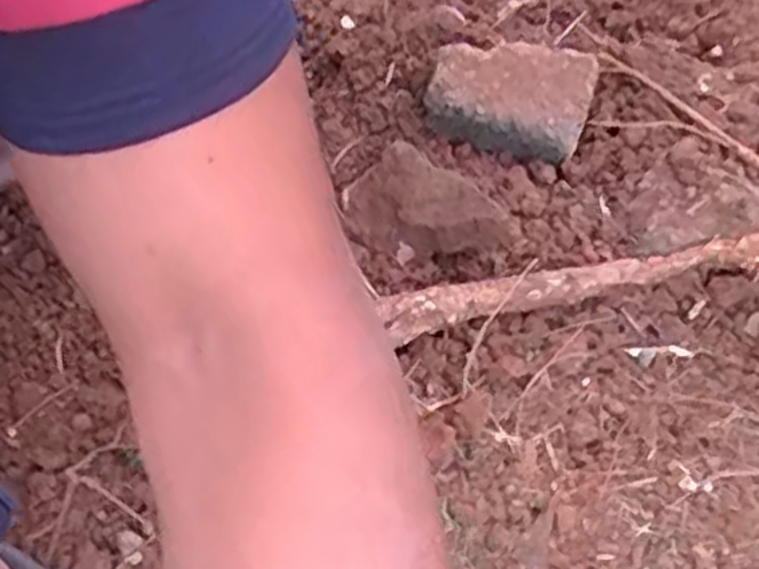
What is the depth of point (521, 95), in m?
0.580
